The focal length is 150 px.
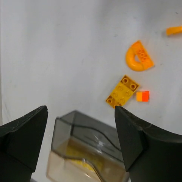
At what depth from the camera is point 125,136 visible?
0.366 ft

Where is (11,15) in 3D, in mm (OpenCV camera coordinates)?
(-199, -189, 362)

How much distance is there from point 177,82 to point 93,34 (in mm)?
169

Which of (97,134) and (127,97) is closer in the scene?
(127,97)

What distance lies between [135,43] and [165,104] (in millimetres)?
114

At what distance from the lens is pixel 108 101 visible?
27.5cm

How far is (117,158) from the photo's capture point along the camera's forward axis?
0.311 m

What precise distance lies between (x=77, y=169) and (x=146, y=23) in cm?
35.1

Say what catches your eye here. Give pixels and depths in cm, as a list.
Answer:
- grey box (88, 130): 32.9 cm
- yellow brick (122, 90): 26.0 cm
- orange half-arch (139, 57): 24.9 cm
- amber box (71, 170): 37.1 cm

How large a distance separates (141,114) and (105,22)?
177mm

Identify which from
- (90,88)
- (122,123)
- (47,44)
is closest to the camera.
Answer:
(122,123)

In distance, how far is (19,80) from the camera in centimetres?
39.5

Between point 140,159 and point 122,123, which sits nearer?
point 140,159

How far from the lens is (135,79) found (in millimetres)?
266

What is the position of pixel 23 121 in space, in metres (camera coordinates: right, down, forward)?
(-0.047, 0.021, 0.100)

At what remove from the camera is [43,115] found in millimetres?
139

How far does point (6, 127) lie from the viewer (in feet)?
0.289

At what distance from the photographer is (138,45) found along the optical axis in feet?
0.803
